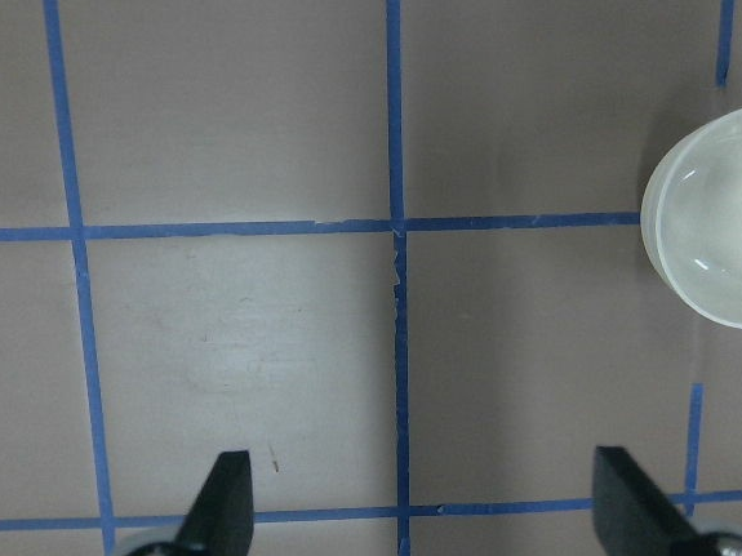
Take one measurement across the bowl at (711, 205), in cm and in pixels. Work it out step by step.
True size ≈ 13.1 cm
Opposite edges: (711, 121), (711, 319)
Size in pixels = 319 - 121 = 198 px
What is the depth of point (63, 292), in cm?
45.4
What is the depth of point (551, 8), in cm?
43.3
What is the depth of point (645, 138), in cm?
45.2
